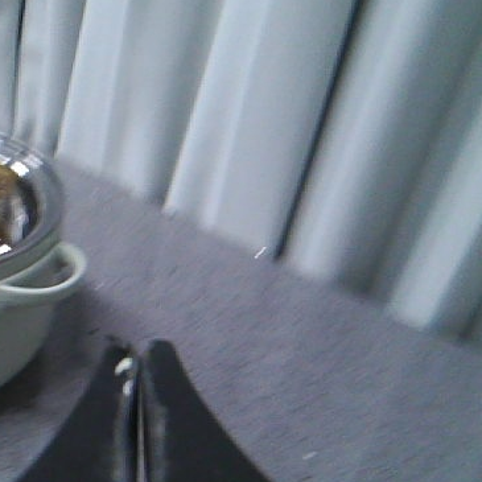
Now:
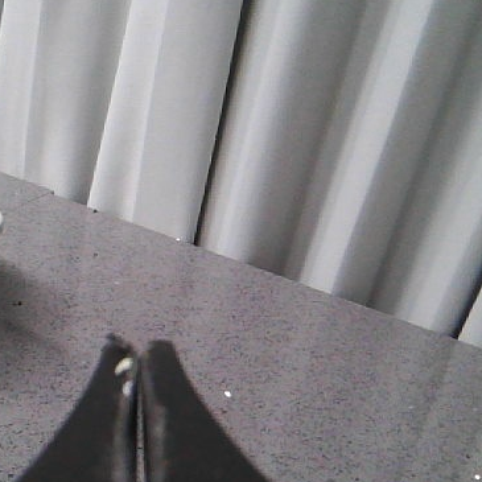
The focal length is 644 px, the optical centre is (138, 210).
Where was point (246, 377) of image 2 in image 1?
[328, 435]
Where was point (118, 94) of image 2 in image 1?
[206, 93]
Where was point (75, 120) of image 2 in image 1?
[159, 116]
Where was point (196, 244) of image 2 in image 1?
[279, 261]
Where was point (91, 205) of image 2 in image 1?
[170, 208]
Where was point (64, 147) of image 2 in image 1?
[144, 143]
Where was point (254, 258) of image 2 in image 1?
[343, 278]
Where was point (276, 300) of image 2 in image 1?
[367, 334]
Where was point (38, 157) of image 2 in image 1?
[118, 152]
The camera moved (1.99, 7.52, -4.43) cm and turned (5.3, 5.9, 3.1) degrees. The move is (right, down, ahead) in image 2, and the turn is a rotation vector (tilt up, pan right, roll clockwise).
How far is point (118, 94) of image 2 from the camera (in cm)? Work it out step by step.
In image 1: (206, 93)
Lens distortion: small
Without the rotation = (206, 93) rotated by (-5.3, -5.9, -3.1) degrees = (134, 152)
Disparity in y = 152 − 94 = 58 px
Pixels from centre = 152 − 210 = -58 px
Depth = (focal length × move down − pixels from centre × move ahead) / disparity = (644 × 7.52 − (-58) × (-4.43)) / 58 = (4842.88 − 256.94) / 58 = 4585.94 / 58 = 79.1 cm
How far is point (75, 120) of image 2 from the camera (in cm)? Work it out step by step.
In image 1: (159, 116)
Lens distortion: small
Without the rotation = (159, 116) rotated by (-5.3, -5.9, -3.1) degrees = (89, 177)
Disparity in y = 177 − 120 = 57 px
Pixels from centre = 177 − 210 = -33 px
Depth = (focal length × move down − pixels from centre × move ahead) / disparity = (644 × 7.52 − (-33) × (-4.43)) / 57 = (4842.88 − 146.19) / 57 = 4696.69 / 57 = 82.4 cm
